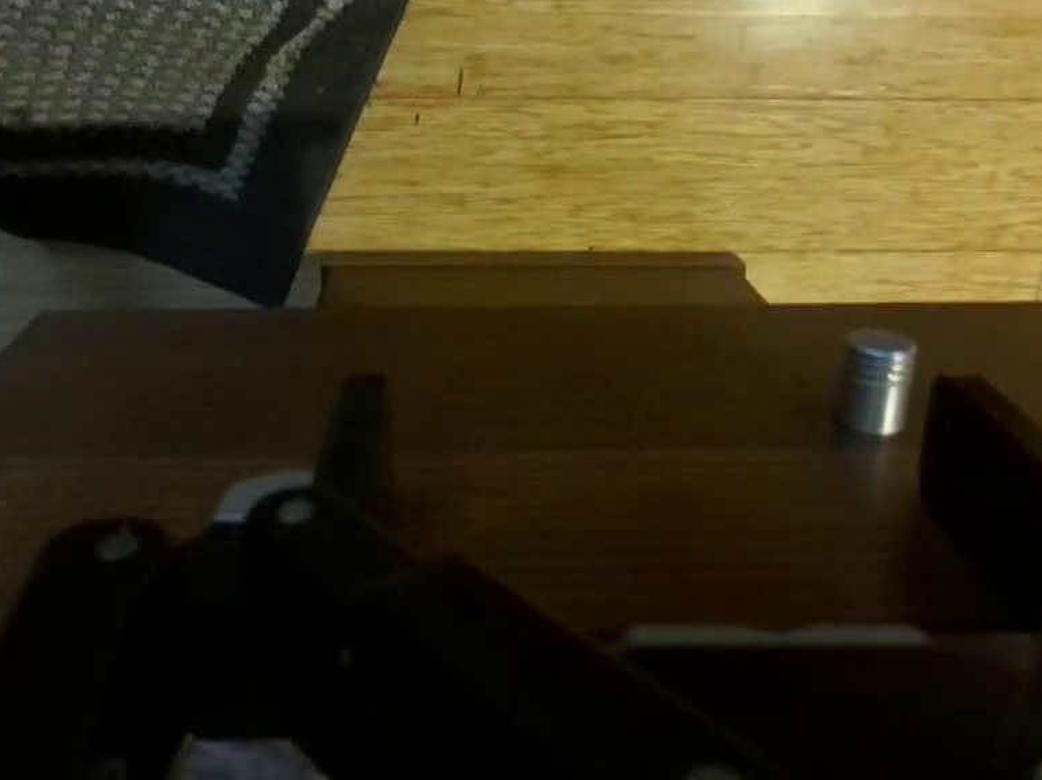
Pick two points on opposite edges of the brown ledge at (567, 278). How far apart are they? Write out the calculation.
Physical size ≈ 35.2 cm
Opposite edges: (321, 280), (747, 278)
Apparent size = √((747 - 321)² + (280 - 278)²) = 426 px
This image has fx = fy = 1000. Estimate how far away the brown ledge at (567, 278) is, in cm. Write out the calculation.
Depth = focal length × physical size / apparent size = 1000 × 35.2 / 426 = 82.6 cm
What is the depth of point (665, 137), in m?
0.85
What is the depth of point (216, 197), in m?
0.86
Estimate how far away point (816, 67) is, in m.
0.83
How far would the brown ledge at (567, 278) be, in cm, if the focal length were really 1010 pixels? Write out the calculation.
Depth = focal length × physical size / apparent size = 1010 × 35.2 / 426 = 83.5 cm
